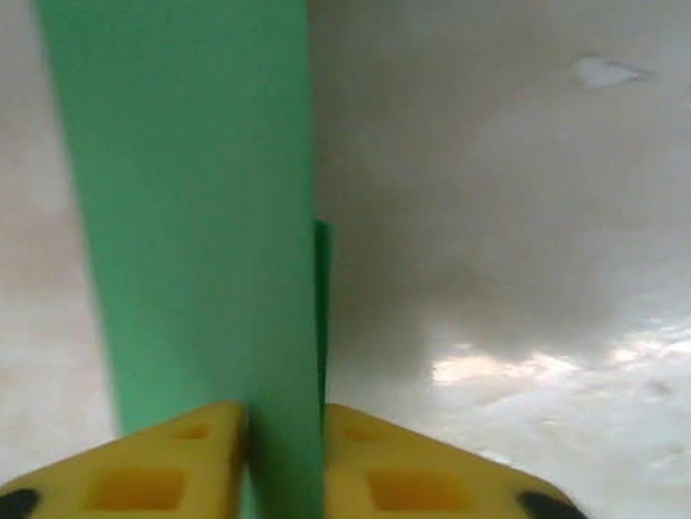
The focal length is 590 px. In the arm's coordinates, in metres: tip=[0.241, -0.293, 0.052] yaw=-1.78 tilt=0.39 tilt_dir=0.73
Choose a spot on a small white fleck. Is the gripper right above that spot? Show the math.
Small white fleck: pixel (608, 73)
Where the gripper would land: (277, 431)
Offset right in the picture: about 0.047 m
Offset up in the picture: about 0.056 m
Picture right, in the arm's axes = (cos(yaw), sin(yaw)) = (cos(-1.78), sin(-1.78)) = (-0.208, -0.978)
Picture up, in the arm's axes = (-sin(yaw), cos(yaw)) = (0.978, -0.208)
Move = offset right * picture right + offset up * picture up = 0.047 * (-0.208, -0.978) + 0.056 * (0.978, -0.208) = (0.045, -0.058) m
Target = tip + move = (0.241, -0.293) + (0.045, -0.058) = (0.286, -0.351) m
Distance to move = sqrt(0.045^2 + (-0.058)^2) = 0.073 m
Lined up (within 0.02 m)? 0.073 >= 0.02, so no
